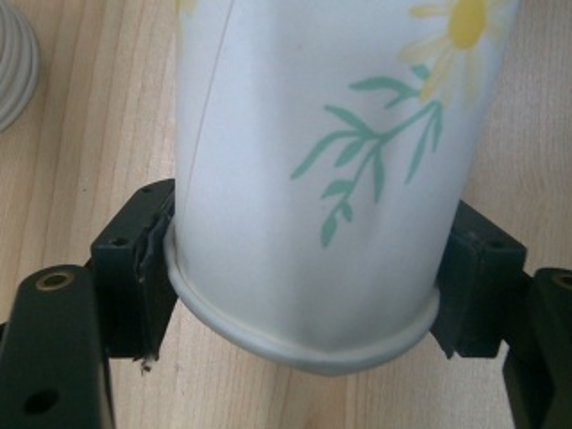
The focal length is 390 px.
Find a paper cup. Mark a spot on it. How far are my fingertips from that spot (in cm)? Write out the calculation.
Where the fingertips would meet: pixel (300, 221), depth: about 11.2 cm
Paper cup: pixel (333, 88), depth: about 5.3 cm
Forward = object depth - fingertip depth = 5.3 - 11.2 = -5.9 cm
Right of the fingertips: about -0.1 cm
Down from the fingertips: about -1.9 cm
Total distance = sqrt(forward^2 + right^2 + down^2) = sqrt((-5.9)^2 + (-0.1)^2 + (-1.9)^2) = 6.2 cm
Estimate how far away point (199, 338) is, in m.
0.15
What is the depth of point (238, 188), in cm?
6.1
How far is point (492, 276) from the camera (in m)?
0.07
